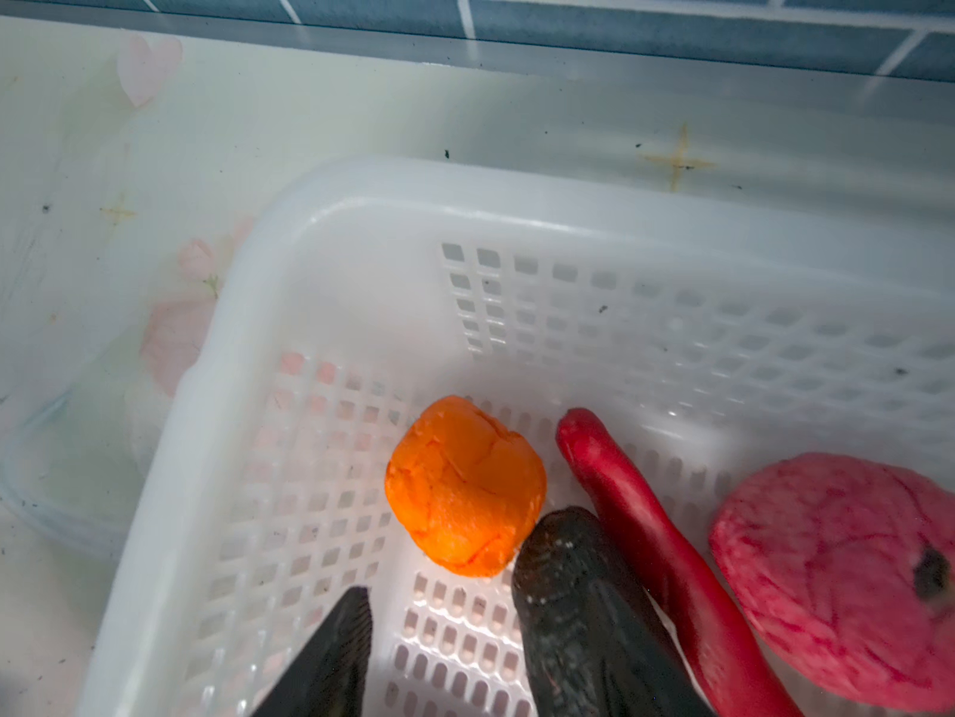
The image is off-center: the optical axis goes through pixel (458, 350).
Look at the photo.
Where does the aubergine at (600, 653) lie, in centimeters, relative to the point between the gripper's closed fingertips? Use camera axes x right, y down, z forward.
(2.8, 0.4, -1.1)
